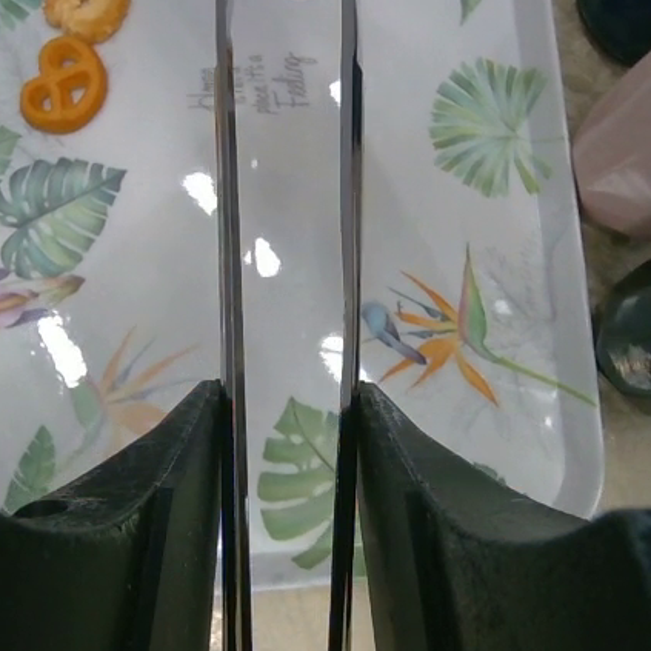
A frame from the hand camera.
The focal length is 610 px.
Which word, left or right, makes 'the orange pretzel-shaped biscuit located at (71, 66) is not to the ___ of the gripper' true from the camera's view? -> right
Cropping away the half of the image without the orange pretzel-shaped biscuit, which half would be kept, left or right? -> left
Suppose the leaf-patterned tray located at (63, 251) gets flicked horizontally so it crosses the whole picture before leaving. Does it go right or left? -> right
